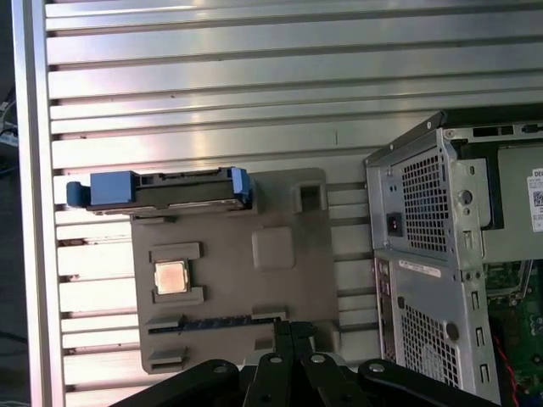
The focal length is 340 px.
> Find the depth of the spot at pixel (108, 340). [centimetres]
36.9 centimetres.
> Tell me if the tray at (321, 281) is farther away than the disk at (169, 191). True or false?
True.
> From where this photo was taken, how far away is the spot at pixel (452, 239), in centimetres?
21.2 centimetres.
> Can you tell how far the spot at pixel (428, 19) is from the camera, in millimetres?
392 millimetres.
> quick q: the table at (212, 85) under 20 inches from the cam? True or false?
True.
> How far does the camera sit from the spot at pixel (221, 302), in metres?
0.365 metres.
